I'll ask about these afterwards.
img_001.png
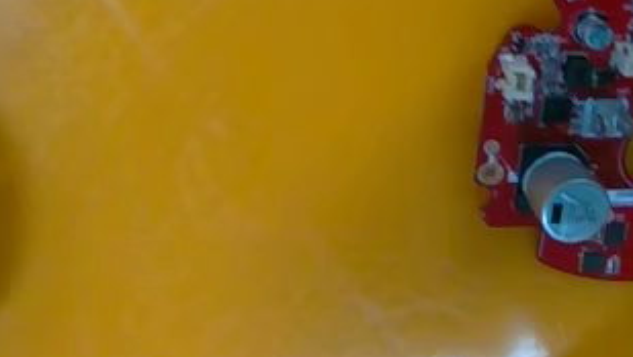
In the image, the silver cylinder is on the right.
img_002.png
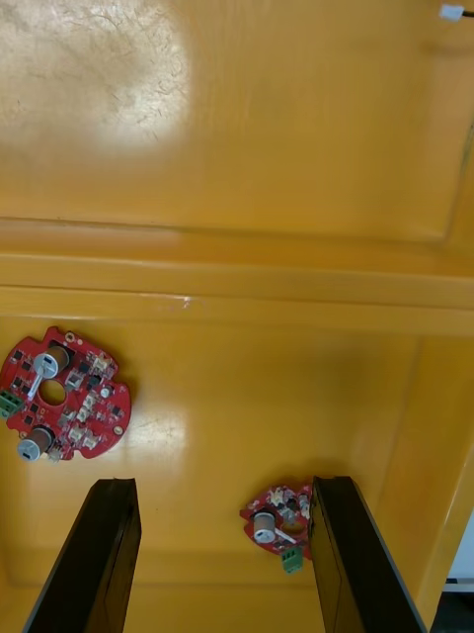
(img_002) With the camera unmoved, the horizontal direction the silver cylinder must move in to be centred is right.
